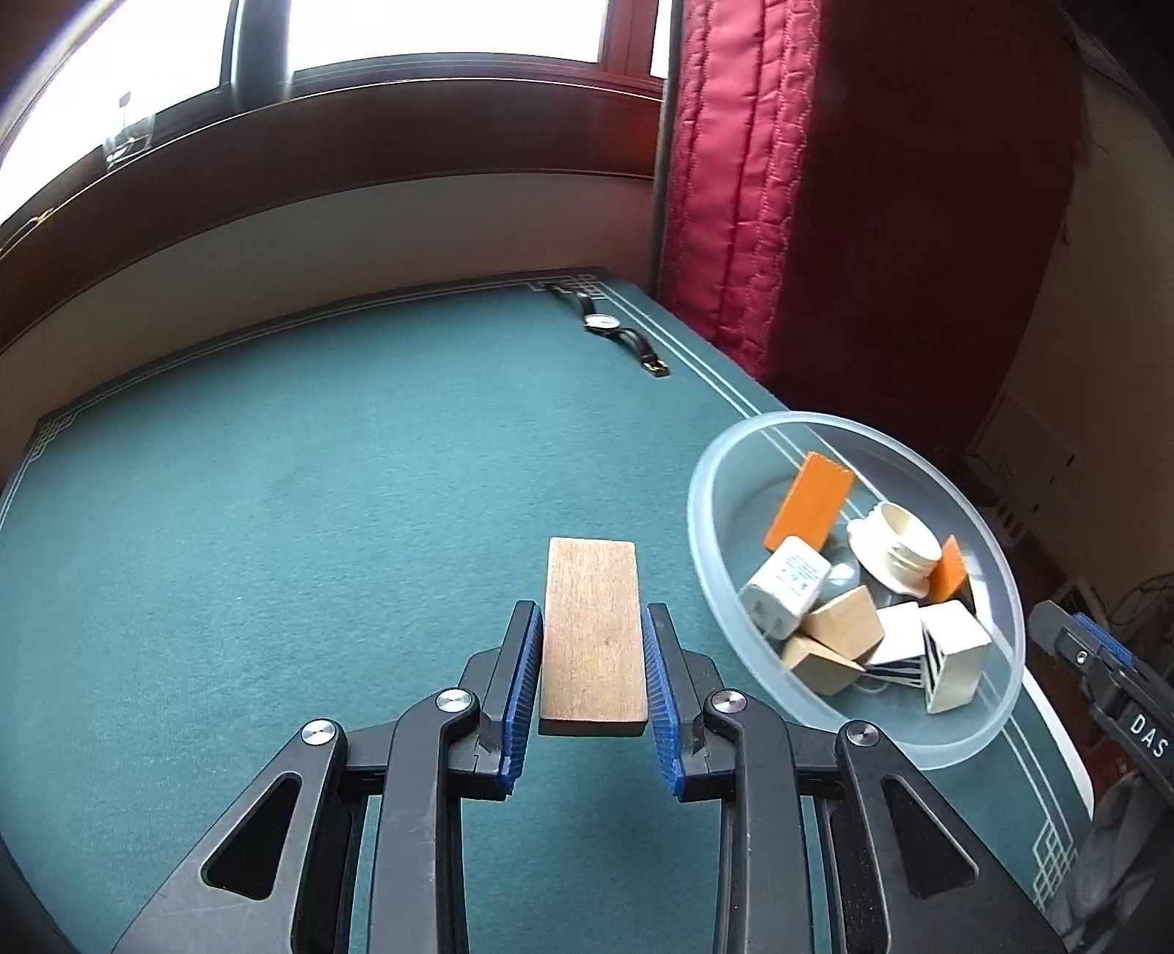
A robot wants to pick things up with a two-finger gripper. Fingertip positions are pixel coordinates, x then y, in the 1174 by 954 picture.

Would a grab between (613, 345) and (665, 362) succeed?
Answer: No

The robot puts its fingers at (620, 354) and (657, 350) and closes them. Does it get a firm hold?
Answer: Yes

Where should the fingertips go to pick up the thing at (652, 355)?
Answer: [[616, 352], [656, 348]]

